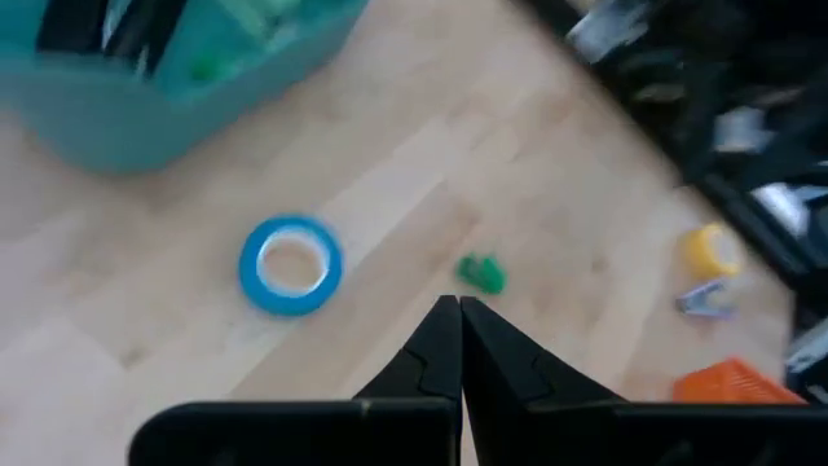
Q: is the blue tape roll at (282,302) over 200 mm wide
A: no
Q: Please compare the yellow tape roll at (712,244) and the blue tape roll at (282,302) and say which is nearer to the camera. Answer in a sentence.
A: Of the yellow tape roll at (712,244) and the blue tape roll at (282,302), the one in front from the camera's view is the blue tape roll.
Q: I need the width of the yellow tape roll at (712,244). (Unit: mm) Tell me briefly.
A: The yellow tape roll at (712,244) is roughly 64 mm across.
